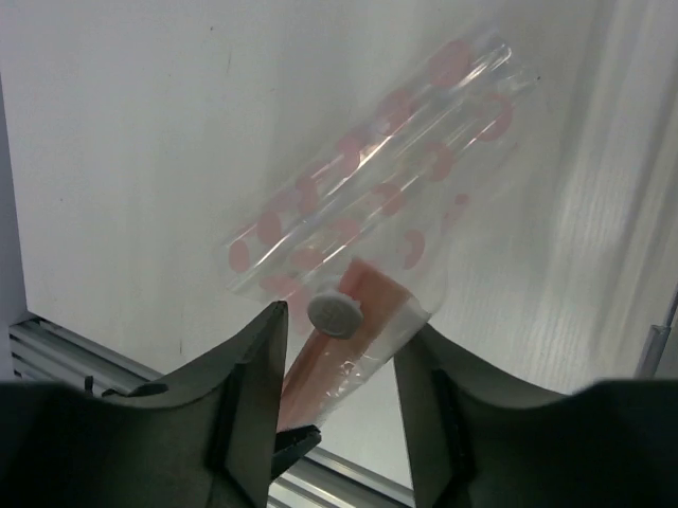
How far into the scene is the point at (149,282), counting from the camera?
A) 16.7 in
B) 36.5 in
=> A
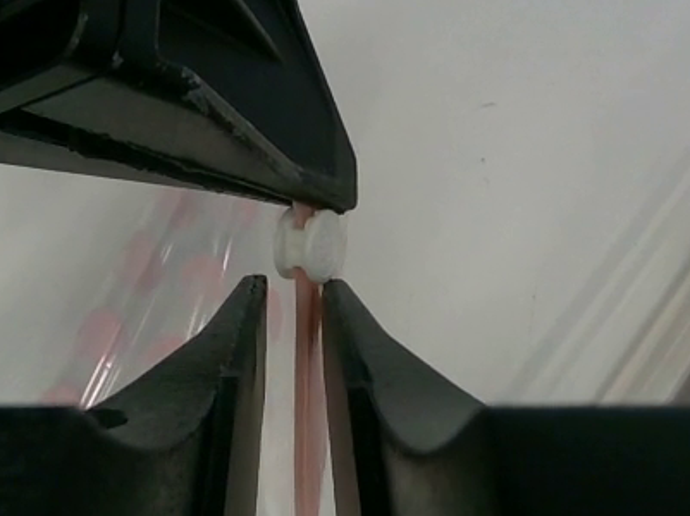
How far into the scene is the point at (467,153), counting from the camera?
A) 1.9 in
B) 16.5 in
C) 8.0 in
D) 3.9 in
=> B
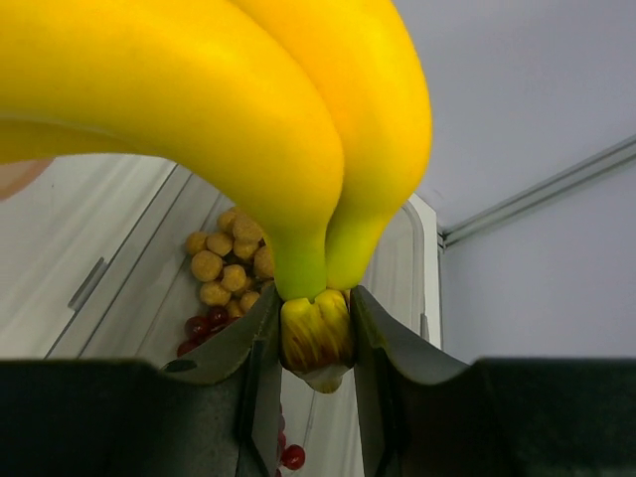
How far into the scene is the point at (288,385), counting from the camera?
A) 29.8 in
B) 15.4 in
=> B
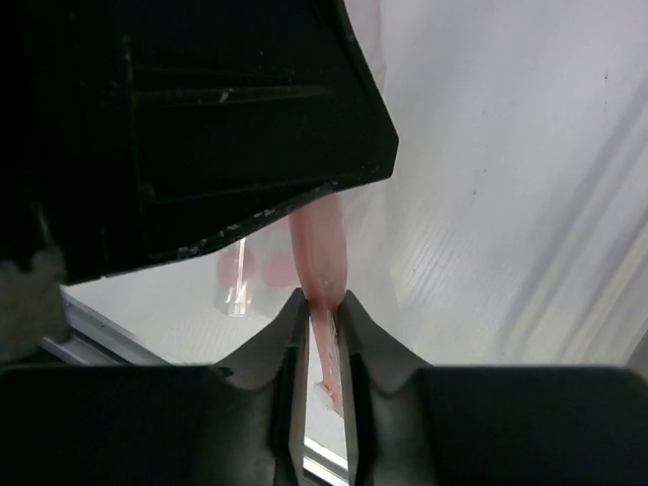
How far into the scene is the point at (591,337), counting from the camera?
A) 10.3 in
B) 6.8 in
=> A
